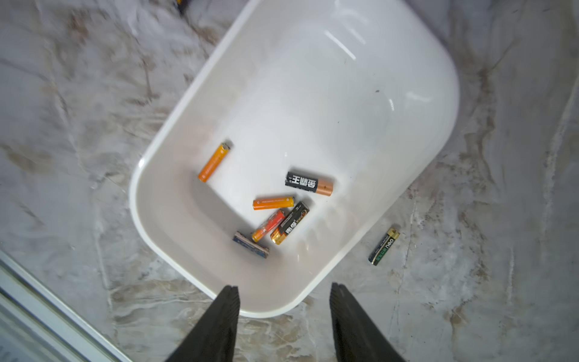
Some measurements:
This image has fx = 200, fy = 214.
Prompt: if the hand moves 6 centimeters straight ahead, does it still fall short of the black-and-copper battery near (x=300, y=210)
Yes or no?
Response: yes

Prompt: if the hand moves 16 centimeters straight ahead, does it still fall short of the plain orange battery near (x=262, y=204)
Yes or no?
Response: no

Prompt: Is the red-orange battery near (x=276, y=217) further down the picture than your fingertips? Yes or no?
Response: no

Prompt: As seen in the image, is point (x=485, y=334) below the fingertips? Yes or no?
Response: yes

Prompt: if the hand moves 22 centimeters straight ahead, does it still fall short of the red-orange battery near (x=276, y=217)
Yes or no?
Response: no

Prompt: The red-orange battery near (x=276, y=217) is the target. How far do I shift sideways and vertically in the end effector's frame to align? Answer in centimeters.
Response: 1.1 centimeters to the left, 4.2 centimeters down

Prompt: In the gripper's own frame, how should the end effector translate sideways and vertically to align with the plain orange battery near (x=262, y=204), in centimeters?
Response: 2.6 centimeters to the left, 2.9 centimeters down

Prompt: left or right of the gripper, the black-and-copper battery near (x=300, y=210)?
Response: right

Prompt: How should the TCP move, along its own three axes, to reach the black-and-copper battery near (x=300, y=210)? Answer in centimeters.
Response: 1.4 centimeters to the right, 3.3 centimeters down, 11.3 centimeters forward

